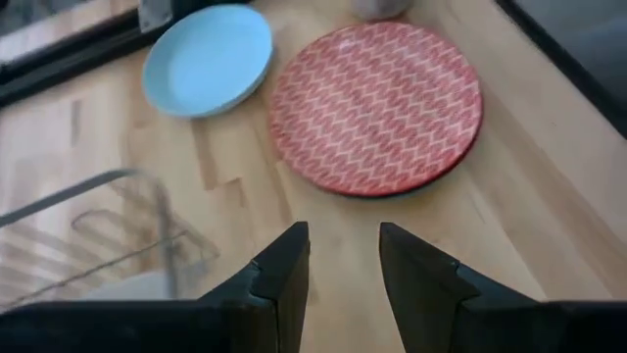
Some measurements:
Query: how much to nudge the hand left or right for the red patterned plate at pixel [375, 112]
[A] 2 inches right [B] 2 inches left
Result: A
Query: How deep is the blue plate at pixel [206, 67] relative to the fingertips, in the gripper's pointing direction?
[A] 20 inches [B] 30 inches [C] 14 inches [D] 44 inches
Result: C
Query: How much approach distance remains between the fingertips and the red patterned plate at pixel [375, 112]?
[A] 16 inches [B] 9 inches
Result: B
